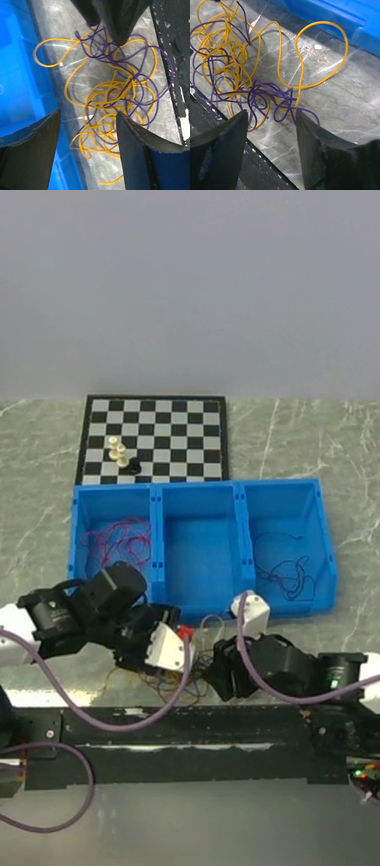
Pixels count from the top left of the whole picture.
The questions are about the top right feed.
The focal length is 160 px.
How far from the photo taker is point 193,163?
53mm

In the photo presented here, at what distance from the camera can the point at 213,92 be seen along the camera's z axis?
20.4cm

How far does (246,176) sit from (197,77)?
0.496 ft

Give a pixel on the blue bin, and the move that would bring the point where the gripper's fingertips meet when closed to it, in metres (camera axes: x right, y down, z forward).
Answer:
(369,23), offset (0.068, -0.065, -0.046)

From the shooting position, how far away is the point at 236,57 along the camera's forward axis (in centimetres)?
19.6

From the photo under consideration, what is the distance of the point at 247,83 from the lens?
0.626 ft

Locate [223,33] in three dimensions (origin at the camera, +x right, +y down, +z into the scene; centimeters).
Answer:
(-8.5, -8.4, 20.7)

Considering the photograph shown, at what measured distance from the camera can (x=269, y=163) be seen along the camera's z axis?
7.02 inches

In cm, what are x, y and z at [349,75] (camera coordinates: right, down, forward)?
(6.3, -1.9, 15.7)

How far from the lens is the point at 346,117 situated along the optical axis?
15.5cm

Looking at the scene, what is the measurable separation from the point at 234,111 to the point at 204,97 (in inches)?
2.09

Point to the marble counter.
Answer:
(337,98)

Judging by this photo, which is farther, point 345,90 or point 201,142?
point 345,90

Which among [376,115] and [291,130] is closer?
[376,115]

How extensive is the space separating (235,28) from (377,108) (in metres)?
0.184

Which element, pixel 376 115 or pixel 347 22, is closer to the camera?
pixel 347 22

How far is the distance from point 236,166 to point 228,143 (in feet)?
0.087

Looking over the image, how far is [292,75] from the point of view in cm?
17.4

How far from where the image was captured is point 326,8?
11.4 cm
